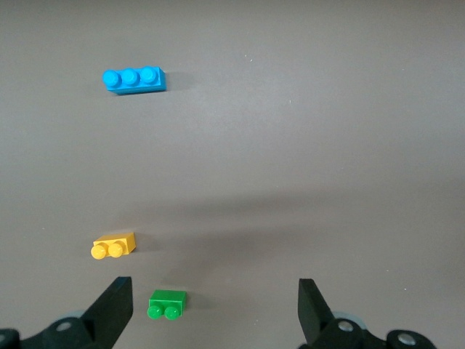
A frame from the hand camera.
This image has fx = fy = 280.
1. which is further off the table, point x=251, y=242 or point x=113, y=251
It's point x=113, y=251.
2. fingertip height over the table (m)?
The tips are 0.374 metres up.
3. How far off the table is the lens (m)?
It's 0.530 metres up.
